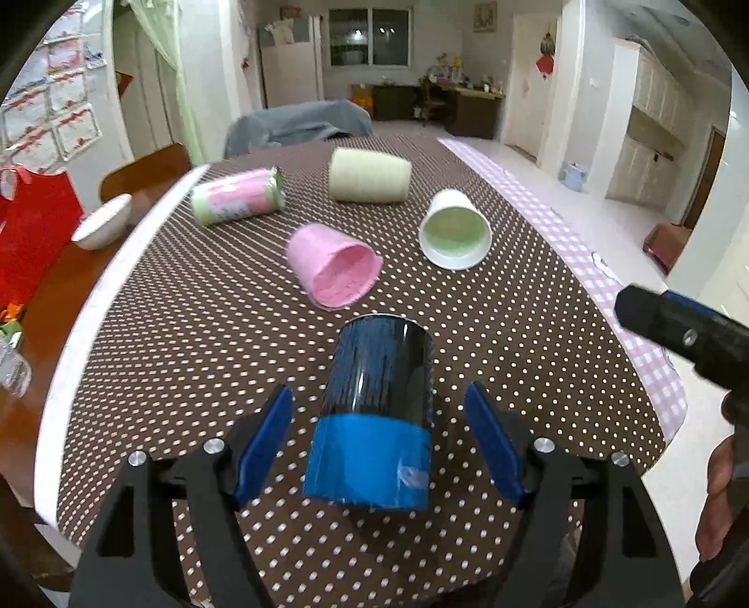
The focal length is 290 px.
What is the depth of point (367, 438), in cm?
11.4
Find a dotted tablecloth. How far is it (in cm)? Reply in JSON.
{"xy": [187, 337], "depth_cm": 23.5}
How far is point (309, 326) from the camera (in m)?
0.246
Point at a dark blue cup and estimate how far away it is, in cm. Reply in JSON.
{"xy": [374, 416], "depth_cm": 12.1}
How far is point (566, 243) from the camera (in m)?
0.343
